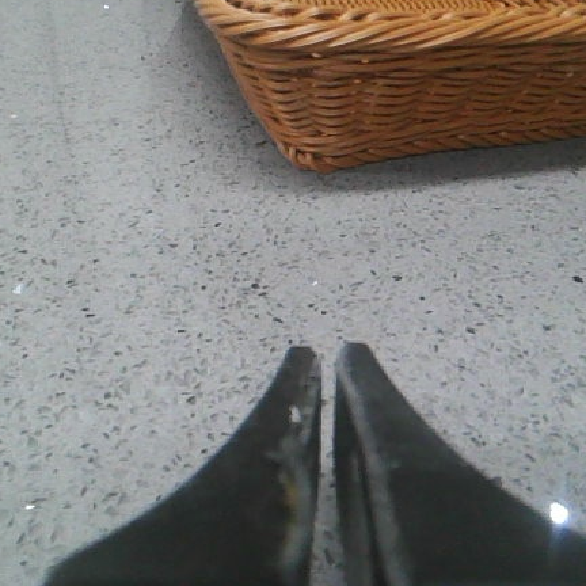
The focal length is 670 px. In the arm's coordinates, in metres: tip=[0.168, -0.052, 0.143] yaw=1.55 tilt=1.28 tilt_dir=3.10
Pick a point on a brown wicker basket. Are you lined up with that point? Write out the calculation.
Brown wicker basket: at (461, 86)
Spot straight below the gripper: (305, 543)
Offset right in the picture ≈ 0.049 m
Offset up in the picture ≈ 0.148 m
Picture right, in the arm's axes = (cos(yaw), sin(yaw)) = (cos(1.55), sin(1.55)) = (0.021, 1.000)
Picture up, in the arm's axes = (-sin(yaw), cos(yaw)) = (-1.000, 0.021)
Move = offset right × picture right + offset up × picture up = 0.049 × (0.021, 1.000) + 0.148 × (-1.000, 0.021) = (-0.147, 0.052) m
Goal = tip + move = (0.168, -0.052) + (-0.147, 0.052) = (0.021, 0.000) m
Distance to move = √((-0.147)² + 0.052²) = 0.156 m
Lined up (within 0.02 m)? 0.156 ≥ 0.02, so no
